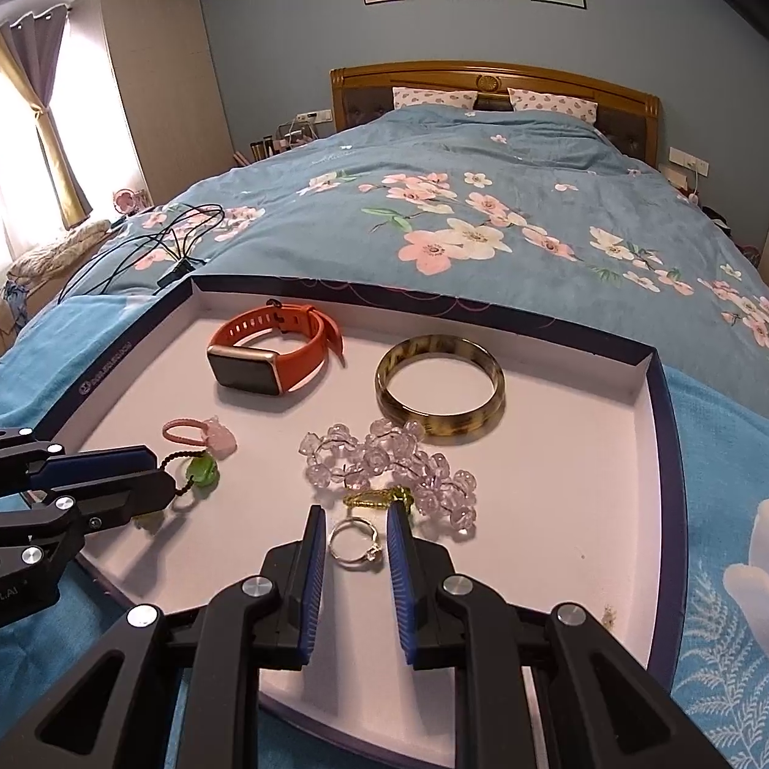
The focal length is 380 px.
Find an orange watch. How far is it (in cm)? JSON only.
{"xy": [247, 368], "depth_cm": 17.7}
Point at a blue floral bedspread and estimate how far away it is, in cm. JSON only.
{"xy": [557, 225], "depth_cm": 52.8}
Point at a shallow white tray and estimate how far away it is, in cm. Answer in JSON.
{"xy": [567, 471], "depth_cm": 13.9}
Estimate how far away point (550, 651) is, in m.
0.059
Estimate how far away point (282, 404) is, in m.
0.183
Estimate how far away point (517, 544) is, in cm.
12.4
